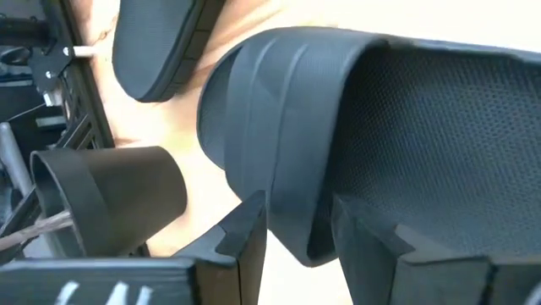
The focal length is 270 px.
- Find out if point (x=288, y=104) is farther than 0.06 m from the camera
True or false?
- true
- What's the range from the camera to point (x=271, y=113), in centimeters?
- 11 cm
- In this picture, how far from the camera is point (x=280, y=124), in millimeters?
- 107 mm
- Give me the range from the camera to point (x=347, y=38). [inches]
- 4 in
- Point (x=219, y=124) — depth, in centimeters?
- 18 cm
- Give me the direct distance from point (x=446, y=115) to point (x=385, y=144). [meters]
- 0.03 m
